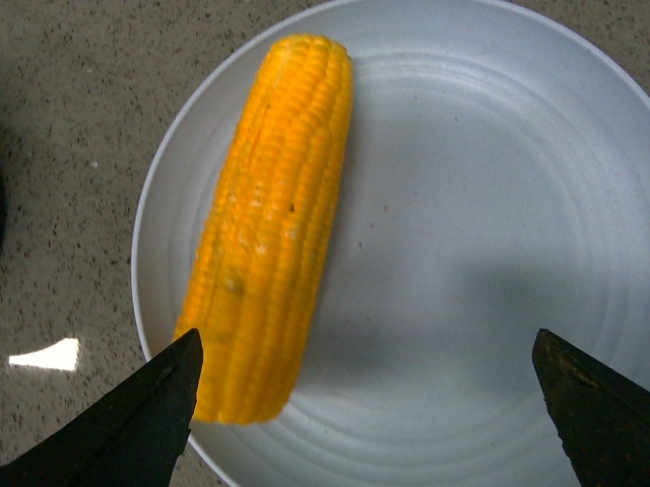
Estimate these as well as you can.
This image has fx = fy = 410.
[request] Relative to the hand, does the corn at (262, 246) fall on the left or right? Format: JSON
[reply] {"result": "left"}
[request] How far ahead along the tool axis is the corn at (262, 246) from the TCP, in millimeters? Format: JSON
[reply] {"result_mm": 47}
